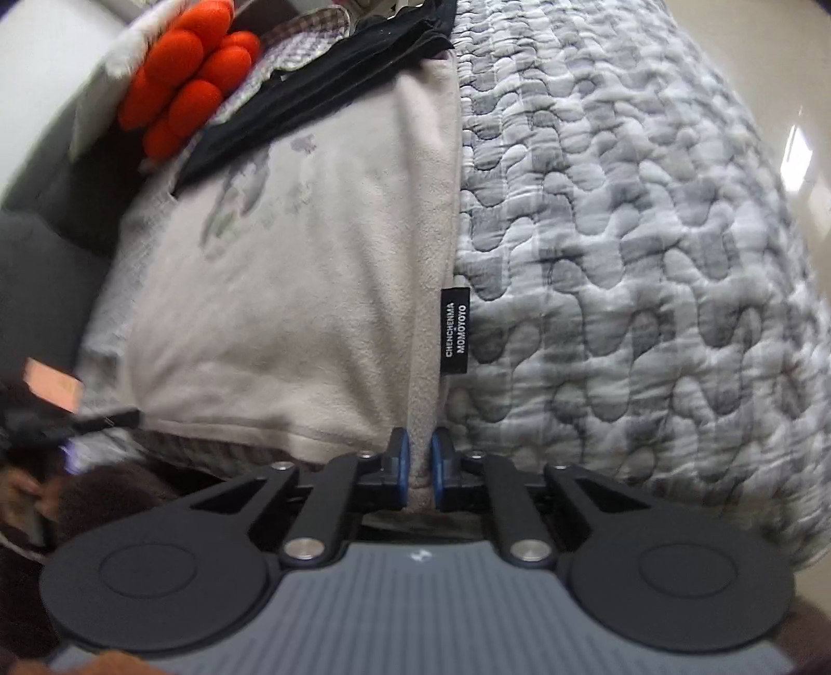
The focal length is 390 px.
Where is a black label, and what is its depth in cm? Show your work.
Pixel: (455, 331)
Opposite edges: (454, 374), (455, 287)
Apparent span = sqrt((455 - 454)^2 + (374 - 287)^2) = 87 px
Actual span ≈ 3.6 cm
Depth = focal length * actual span / apparent span = 390 * 3.6 / 87 = 16.1 cm
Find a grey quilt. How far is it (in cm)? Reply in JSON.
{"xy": [624, 260], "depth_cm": 13.7}
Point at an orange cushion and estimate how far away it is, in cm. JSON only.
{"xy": [187, 94], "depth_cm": 56.6}
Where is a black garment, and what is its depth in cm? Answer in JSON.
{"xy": [333, 73], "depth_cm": 30.8}
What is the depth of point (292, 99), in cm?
33.6
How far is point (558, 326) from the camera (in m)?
0.144
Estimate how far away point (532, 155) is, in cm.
17.3
